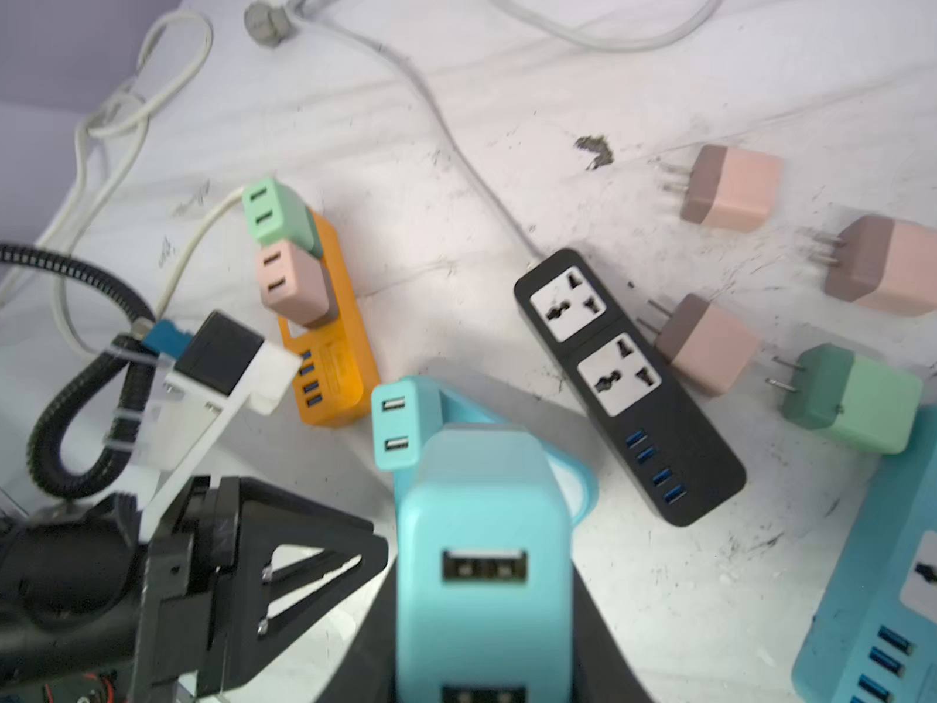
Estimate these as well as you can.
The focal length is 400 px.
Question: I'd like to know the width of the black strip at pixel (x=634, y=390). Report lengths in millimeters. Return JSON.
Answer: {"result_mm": 51}

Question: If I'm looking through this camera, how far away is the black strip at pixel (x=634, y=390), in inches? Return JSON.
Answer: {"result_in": 8.8}

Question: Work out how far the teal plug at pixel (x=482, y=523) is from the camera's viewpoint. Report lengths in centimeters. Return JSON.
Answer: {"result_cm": 5.7}

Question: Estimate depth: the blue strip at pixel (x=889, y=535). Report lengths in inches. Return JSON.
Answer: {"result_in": 7.4}

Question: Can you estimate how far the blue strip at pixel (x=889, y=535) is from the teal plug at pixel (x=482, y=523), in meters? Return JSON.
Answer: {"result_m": 0.244}

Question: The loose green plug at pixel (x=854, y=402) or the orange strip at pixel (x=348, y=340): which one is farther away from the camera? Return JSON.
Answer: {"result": "orange strip"}

